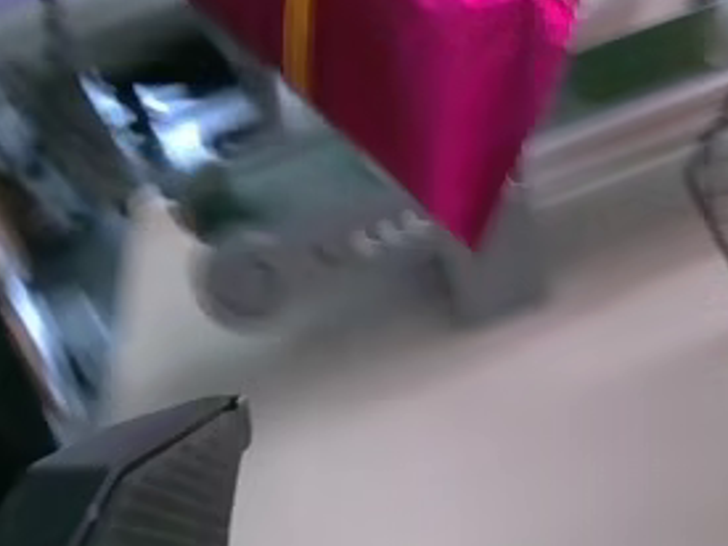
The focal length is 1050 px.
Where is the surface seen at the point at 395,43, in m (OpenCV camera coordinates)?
(0.009, -0.059, 0.276)

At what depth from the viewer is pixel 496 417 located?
38.9 centimetres

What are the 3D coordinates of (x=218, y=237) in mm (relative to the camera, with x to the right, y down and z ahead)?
(-55, -13, 425)

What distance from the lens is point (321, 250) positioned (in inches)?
16.55

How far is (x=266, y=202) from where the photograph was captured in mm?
453

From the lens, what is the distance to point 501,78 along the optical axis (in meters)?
0.27

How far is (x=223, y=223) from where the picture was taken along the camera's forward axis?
0.46m

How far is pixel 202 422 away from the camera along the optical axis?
0.09 metres

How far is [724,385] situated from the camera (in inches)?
14.30

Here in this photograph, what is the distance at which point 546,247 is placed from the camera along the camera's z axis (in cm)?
48.7

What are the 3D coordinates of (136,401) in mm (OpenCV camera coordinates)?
(-102, 59, 494)

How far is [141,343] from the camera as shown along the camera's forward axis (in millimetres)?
539
